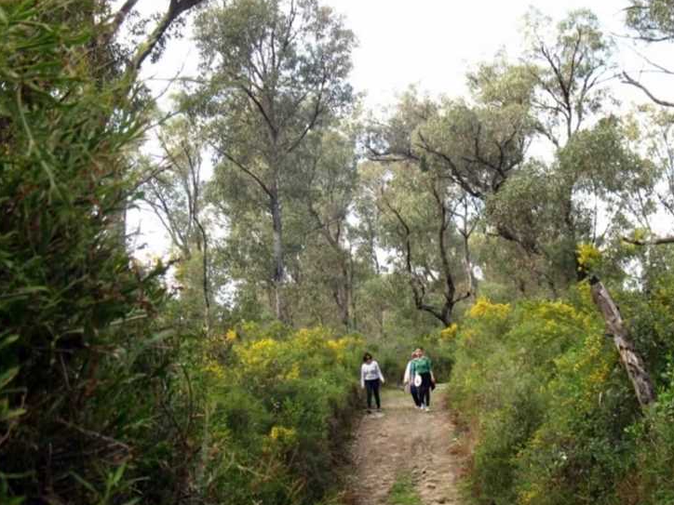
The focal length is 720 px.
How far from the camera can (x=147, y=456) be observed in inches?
70.3

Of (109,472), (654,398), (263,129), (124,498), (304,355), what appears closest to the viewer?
(109,472)

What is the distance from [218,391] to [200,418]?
20.4 ft

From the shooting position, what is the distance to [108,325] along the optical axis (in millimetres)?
1572

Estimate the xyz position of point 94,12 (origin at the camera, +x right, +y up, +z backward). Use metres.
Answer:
(-0.70, 0.69, -2.06)

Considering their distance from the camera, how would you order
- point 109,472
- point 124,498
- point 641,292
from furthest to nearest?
point 641,292
point 124,498
point 109,472

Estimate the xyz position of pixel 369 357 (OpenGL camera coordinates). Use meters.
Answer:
(0.76, -2.50, -17.29)

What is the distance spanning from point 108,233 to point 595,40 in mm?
26647

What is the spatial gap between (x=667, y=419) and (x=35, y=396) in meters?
5.98

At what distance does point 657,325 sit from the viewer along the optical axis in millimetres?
7558

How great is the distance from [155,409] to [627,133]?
101 feet

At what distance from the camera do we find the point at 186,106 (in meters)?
1.77

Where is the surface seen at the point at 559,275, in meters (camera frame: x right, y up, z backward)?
(7.22, -0.75, -23.59)

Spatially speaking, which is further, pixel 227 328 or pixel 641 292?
pixel 227 328

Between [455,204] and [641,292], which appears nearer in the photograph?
[641,292]

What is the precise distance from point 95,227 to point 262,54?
89.9 feet

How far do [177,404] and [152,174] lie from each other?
27.0 inches

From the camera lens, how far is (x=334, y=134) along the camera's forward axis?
37631mm

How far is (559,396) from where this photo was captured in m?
8.58

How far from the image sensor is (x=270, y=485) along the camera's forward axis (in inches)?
275

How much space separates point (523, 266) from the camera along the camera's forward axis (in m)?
28.5

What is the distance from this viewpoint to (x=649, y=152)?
39.9 meters
